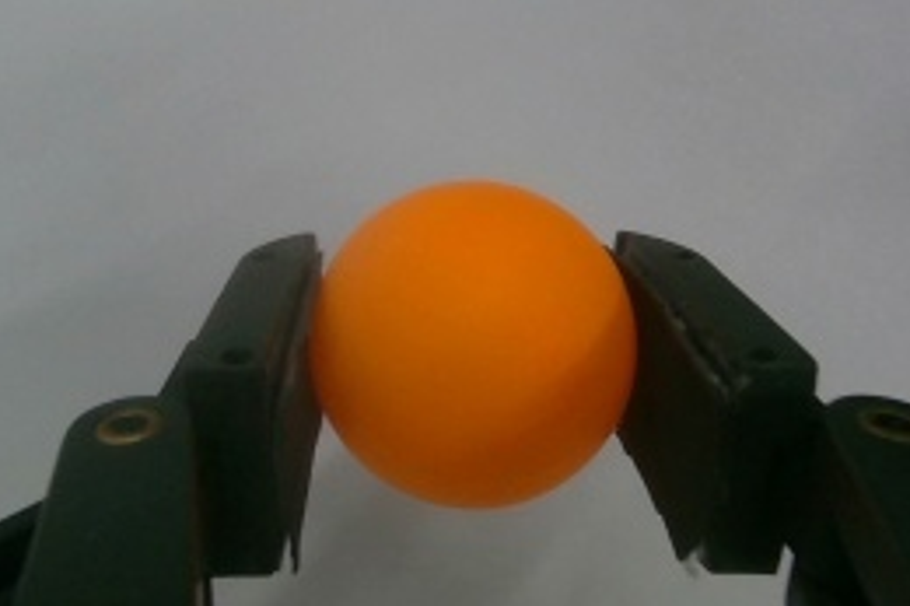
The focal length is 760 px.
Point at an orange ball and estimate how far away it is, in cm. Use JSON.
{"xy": [470, 331], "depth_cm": 7.3}
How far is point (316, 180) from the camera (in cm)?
17.7
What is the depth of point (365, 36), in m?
0.204
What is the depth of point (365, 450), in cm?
8.4
